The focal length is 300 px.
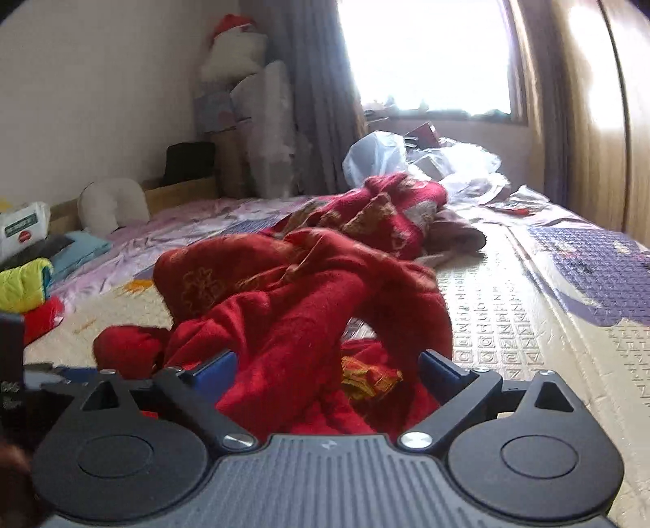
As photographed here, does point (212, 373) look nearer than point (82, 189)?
Yes

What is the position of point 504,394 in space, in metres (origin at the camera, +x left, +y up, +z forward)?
(-0.054, -0.034, 0.079)

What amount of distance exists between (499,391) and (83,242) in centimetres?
114.0

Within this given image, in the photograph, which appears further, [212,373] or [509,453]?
[212,373]

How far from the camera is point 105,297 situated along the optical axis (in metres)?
0.511

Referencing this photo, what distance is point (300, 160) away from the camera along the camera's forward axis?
1.782 meters

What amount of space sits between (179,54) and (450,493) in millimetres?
2333

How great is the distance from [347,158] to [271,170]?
0.613m

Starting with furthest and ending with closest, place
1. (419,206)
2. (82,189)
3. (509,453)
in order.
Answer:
1. (82,189)
2. (419,206)
3. (509,453)

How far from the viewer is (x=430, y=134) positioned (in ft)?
4.738

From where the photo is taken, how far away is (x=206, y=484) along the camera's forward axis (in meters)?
0.043

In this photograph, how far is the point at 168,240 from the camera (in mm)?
911

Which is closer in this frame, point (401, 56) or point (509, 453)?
point (509, 453)

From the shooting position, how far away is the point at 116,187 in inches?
44.32

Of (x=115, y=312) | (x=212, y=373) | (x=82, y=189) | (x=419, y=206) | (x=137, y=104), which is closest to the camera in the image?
(x=212, y=373)

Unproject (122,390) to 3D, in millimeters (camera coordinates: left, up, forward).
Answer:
(60, -31, 69)

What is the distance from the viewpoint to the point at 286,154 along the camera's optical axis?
1714 mm

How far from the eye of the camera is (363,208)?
1.823ft

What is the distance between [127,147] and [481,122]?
86.20 inches

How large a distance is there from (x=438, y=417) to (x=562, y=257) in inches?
23.32

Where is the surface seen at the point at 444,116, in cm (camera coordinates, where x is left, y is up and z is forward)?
(-77.4, 112.2, 173.8)

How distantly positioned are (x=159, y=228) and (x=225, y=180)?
2.804 feet

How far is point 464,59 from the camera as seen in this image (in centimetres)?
161.5
